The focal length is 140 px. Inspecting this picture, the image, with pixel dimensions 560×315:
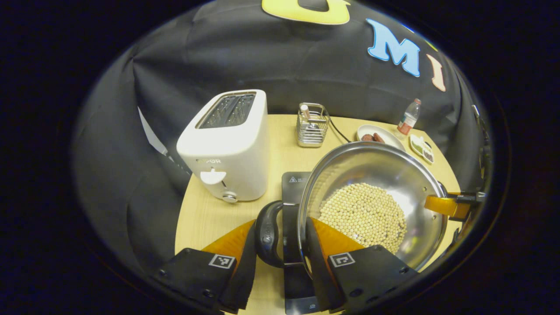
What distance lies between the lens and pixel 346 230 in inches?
6.41

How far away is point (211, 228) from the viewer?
0.236 metres

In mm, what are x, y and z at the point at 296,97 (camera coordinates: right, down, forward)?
(58, -239, 428)

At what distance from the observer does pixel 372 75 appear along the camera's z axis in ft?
1.042

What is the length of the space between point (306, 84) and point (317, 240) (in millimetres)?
462

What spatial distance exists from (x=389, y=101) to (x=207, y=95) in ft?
2.331

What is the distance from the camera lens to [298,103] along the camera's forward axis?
17.71 inches

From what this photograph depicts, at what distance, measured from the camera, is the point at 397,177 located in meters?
0.194

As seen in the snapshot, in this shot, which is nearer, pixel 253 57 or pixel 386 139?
pixel 253 57

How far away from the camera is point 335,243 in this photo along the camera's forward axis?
0.272ft

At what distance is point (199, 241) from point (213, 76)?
51.4cm

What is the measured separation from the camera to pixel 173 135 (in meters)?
0.502

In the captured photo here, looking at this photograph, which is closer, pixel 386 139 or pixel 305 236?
pixel 305 236

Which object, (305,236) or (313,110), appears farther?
(313,110)

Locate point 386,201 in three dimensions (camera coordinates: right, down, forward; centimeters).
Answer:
(19.1, 8.5, 18.6)

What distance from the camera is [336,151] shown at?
180 millimetres

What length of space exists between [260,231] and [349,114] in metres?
0.549
